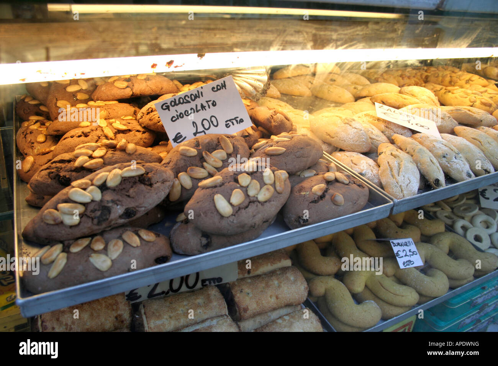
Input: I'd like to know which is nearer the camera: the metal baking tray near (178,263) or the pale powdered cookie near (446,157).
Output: metal baking tray
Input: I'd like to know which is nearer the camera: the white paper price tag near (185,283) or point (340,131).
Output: white paper price tag near (185,283)
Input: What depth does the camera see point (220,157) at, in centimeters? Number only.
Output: 41.2
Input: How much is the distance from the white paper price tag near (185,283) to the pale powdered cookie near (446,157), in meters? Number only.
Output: 0.365
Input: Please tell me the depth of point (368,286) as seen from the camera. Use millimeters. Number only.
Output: 546
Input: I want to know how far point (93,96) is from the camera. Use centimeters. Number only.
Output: 51.4
